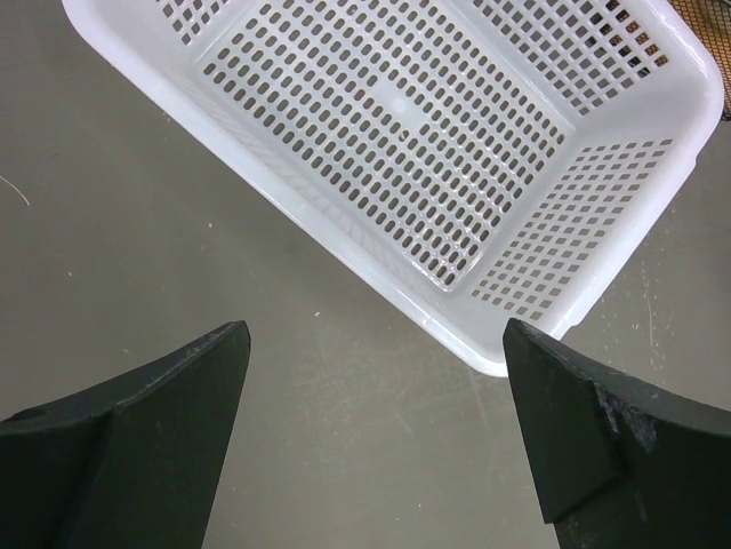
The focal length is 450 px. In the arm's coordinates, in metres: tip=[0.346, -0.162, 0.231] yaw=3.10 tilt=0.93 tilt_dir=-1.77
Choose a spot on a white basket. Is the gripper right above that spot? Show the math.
White basket: at (483, 153)
Going straight down, the gripper lands at: (325, 309)
Offset right in the picture ≈ 0.131 m
Offset up in the picture ≈ 0.129 m
Picture right, in the arm's axes = (cos(yaw), sin(yaw)) = (cos(3.10), sin(3.10)) = (-0.999, 0.042)
Picture up, in the arm's axes = (-sin(yaw), cos(yaw)) = (-0.042, -0.999)
Move = offset right × picture right + offset up × picture up = 0.131 × (-0.999, 0.042) + 0.129 × (-0.042, -0.999) = (-0.136, -0.123) m
New position = tip + move = (0.346, -0.162) + (-0.136, -0.123) = (0.210, -0.285) m
Length of the move = √((-0.136)² + (-0.123)²) = 0.183 m
Lined up (within 0.02 m)? 0.183 ≥ 0.02, so no
